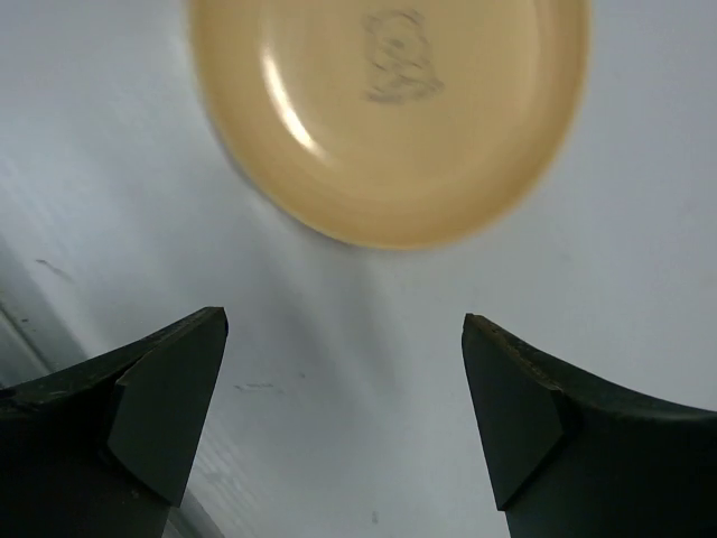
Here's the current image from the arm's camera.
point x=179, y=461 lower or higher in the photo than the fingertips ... lower
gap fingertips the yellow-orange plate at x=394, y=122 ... 136 mm
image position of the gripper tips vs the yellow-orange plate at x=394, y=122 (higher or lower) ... lower
